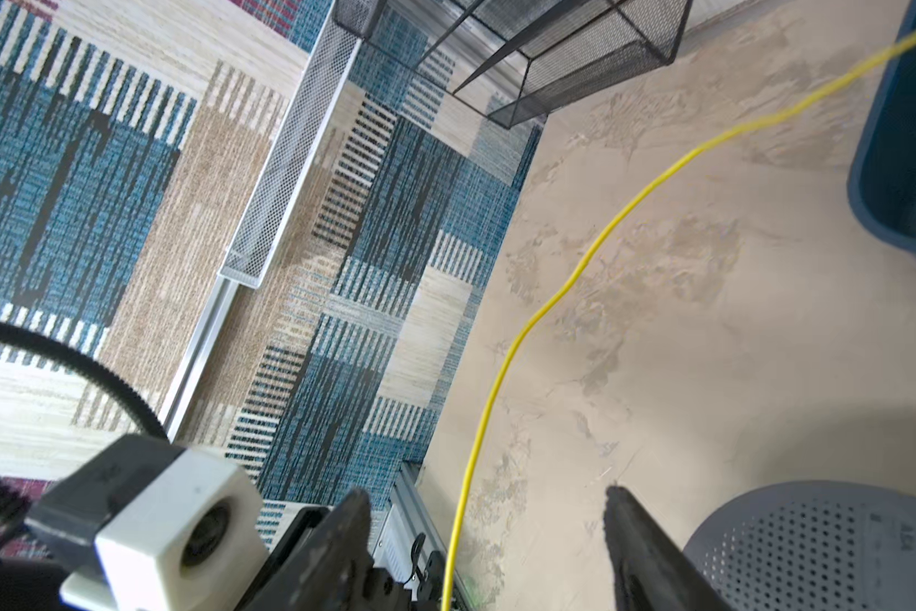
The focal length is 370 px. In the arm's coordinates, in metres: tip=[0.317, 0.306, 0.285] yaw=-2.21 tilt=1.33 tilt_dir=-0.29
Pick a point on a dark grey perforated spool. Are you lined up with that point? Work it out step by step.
Dark grey perforated spool: at (827, 558)
Spot straight below the gripper: (805, 564)
Gap right in the image ≈ 0.010 m
Gap up in the image ≈ 0.001 m
Image right, in the arm's axes = (cos(yaw), sin(yaw)) = (cos(-2.21), sin(-2.21)) = (-0.597, -0.803)
Image up, in the arm's axes = (-sin(yaw), cos(yaw)) = (0.803, -0.597)
Move = gap right · image right + gap up · image up = 0.010 · (-0.597, -0.803) + 0.001 · (0.803, -0.597) = (-0.005, -0.009) m
Goal = tip + move = (0.317, 0.306) + (-0.005, -0.009) = (0.312, 0.297) m
Distance to move = √((-0.005)² + (-0.009)²) = 0.010 m
Lined up (within 0.02 m)? 0.010 < 0.02, so yes
